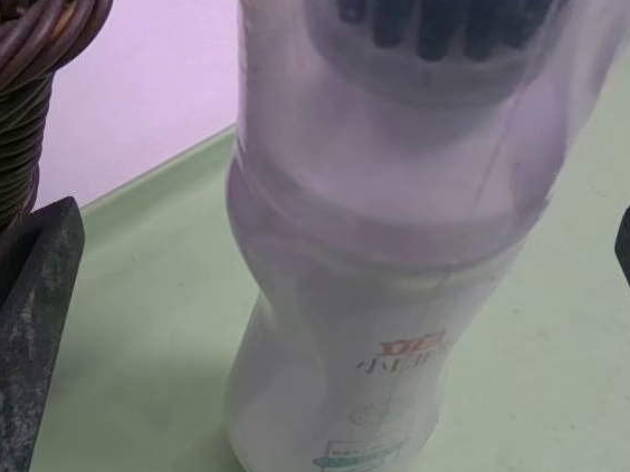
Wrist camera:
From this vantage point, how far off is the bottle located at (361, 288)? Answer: 89 mm
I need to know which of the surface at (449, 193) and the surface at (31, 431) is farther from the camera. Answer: the surface at (31, 431)
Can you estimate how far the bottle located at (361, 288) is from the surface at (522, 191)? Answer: 22 mm
